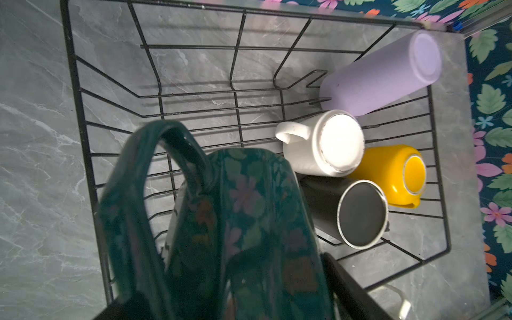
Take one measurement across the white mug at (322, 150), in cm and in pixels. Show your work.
Physical size ≈ 7.5 cm
Edges: (314, 116), (329, 176)
Size in the image = √((329 − 314)² + (176 − 116)²) = 62 px
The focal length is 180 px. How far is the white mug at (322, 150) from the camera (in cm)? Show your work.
Distance from the camera = focal length × physical size / size in the image = 180 × 7.5 / 62 = 21.8 cm
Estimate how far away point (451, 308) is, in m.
0.449
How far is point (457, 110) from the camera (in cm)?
47.3
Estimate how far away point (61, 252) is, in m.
0.234
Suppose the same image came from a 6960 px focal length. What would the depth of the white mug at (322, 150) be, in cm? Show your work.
Distance from the camera = focal length × physical size / size in the image = 6960 × 7.5 / 62 = 841.9 cm
